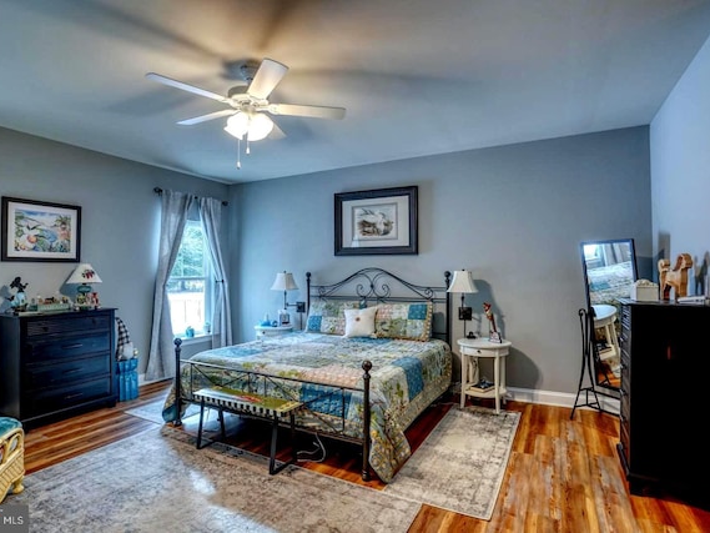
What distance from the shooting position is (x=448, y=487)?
8.71 ft

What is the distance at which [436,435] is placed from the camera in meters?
3.50

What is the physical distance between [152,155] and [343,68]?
9.93ft

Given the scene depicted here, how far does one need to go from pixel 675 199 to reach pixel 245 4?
333cm

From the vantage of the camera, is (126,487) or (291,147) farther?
(291,147)

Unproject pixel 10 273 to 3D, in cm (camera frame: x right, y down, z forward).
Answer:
(-331, 7, 379)

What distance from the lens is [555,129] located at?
13.2 ft

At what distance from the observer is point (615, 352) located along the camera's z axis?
3735mm

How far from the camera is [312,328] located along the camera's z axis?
4993mm

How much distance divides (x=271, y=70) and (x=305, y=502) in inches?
99.6

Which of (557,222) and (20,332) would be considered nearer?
(20,332)

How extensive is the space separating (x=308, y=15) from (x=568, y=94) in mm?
2172

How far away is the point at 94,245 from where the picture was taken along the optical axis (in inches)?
176

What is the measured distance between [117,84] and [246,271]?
3.54 metres

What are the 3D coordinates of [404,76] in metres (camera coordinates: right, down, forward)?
(0.35, -1.33, 2.86)

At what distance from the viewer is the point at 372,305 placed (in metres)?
5.08

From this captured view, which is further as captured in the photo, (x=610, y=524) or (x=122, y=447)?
(x=122, y=447)

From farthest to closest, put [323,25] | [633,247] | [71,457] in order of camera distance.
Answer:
[633,247] → [71,457] → [323,25]

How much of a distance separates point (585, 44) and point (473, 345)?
263 centimetres

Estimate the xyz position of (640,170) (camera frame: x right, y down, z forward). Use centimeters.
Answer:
(271, -91, 395)

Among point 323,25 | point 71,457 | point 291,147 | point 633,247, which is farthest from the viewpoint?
point 291,147

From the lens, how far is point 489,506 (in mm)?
2456

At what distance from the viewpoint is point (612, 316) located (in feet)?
12.2
